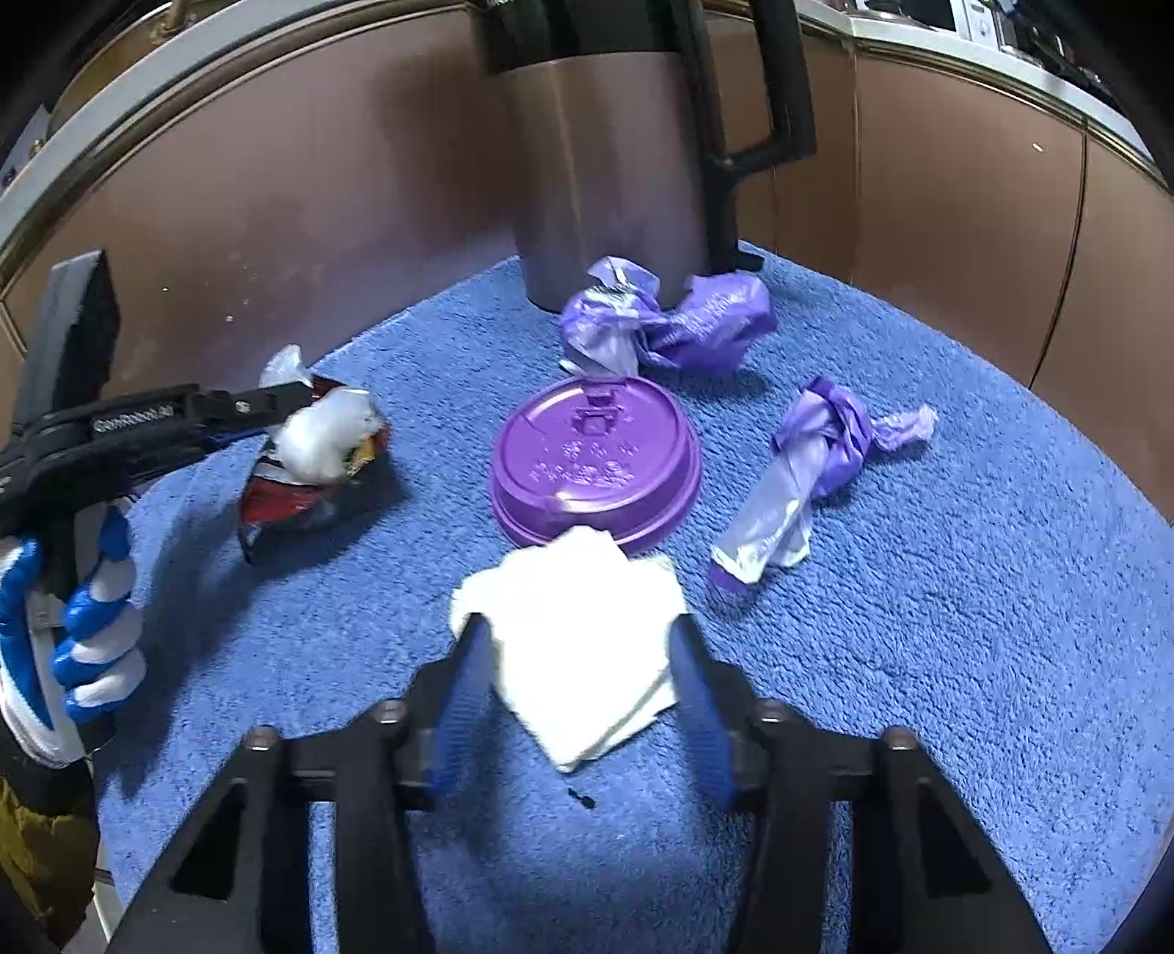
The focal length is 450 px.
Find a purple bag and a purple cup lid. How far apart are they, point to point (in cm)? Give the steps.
Purple bag: pixel (617, 329), depth ≈ 18.0 cm
Purple cup lid: pixel (596, 452), depth ≈ 15.9 cm
Offset in the image plane ≈ 5.7 cm
Depth offset = 18.0 − 15.9 = 2.1 cm
Straight-line distance = √(offset in the image plane² + depth offset²) = √(5.7² + 2.1²) = 6.1 cm
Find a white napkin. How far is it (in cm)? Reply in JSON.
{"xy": [580, 617], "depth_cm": 12.5}
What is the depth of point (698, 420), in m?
0.186
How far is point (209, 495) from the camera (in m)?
0.235
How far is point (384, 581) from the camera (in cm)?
16.4
